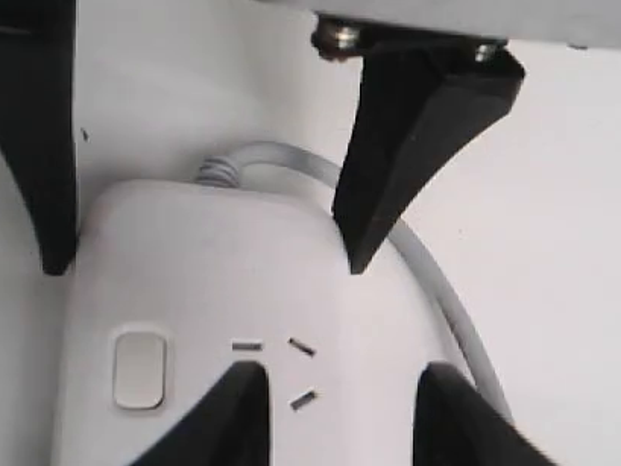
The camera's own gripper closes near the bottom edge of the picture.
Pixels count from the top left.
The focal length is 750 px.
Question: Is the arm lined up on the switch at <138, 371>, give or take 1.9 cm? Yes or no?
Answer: No

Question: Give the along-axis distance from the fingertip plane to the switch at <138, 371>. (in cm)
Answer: Around 5.1 cm to go.

